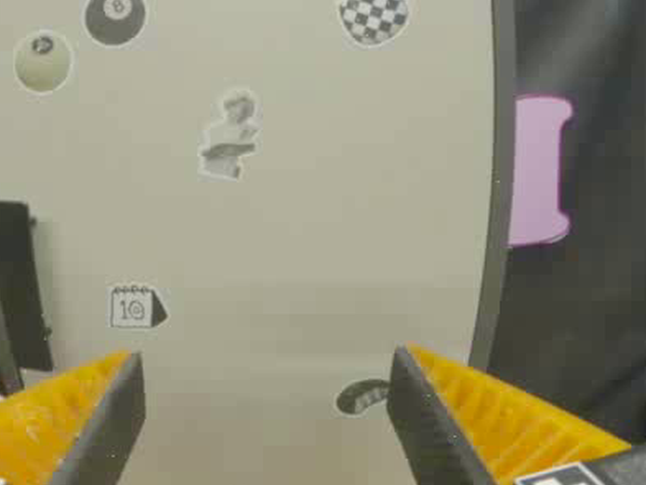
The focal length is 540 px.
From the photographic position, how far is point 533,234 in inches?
29.28

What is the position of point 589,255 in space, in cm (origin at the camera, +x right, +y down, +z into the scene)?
(41.5, 3.7, 77.0)

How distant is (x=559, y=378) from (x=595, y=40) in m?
0.62

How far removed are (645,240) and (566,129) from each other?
10.49 inches

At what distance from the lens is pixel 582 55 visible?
2.140 feet

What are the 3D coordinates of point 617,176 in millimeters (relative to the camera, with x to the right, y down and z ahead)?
(452, -96, 732)

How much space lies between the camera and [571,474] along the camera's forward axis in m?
0.07

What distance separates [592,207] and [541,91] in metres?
0.22

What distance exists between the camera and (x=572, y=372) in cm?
83.8

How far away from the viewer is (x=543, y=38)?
64.8 centimetres

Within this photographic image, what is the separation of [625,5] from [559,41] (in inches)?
5.50

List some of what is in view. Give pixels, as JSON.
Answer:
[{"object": "dark handle", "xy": [17, 285]}, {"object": "shoe cabinet", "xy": [239, 176]}]

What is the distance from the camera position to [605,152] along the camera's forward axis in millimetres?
719

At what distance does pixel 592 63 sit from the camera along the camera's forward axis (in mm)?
657

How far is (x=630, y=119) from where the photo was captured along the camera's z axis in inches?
27.67
